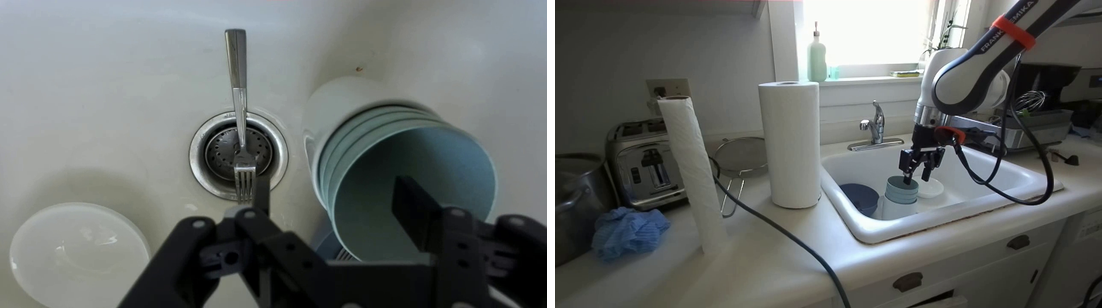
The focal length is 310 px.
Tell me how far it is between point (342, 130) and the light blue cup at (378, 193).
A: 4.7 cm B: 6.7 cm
B: 6.7 cm
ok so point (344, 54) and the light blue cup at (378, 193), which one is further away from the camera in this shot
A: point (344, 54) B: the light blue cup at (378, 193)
A: point (344, 54)
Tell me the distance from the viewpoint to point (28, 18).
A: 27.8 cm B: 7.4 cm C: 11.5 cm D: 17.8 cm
A: 27.8 cm
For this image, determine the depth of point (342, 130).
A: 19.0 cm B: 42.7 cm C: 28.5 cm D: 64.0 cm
A: 19.0 cm
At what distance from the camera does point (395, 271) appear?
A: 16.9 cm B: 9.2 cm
B: 9.2 cm
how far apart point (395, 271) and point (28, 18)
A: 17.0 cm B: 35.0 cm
B: 35.0 cm
